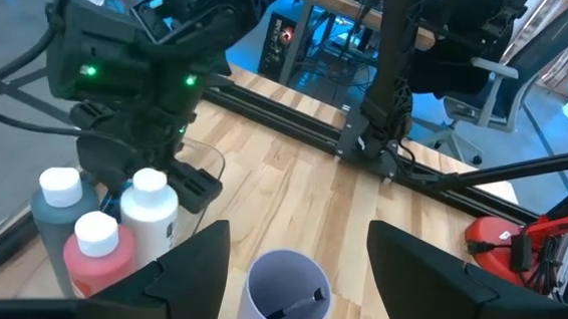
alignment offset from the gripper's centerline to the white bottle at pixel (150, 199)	11.8 centimetres to the left, 5.9 centimetres down
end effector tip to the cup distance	22.6 centimetres
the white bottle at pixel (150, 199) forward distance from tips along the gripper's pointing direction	15.5 centimetres
